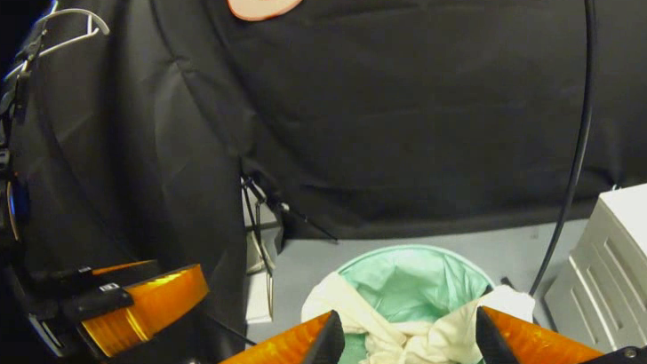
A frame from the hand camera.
Input: How far away does the hamper at x=409, y=273 sit from the point where this was shot?
a: 44.8 cm b: 31.0 cm c: 93.4 cm d: 64.6 cm
Output: d
Input: Between the surface at x=572, y=310 and the surface at x=511, y=168, what's closest to the camera?
a: the surface at x=511, y=168 b: the surface at x=572, y=310
Output: b
Input: Please tell me the depth of the surface at x=461, y=16 as seen from the camera.
a: 39.7 cm b: 24.3 cm c: 14.8 cm d: 65.0 cm
Output: d
Input: More than 50 cm between the camera and the surface at x=497, y=256?
a: Yes b: No
Output: a
Input: The surface at x=342, y=205 closer than 300 cm to the lens?
a: Yes b: No
Output: a
Input: Of the surface at x=263, y=330 and the surface at x=270, y=264, which lies nearer to the camera?
a: the surface at x=270, y=264 b: the surface at x=263, y=330
Output: b
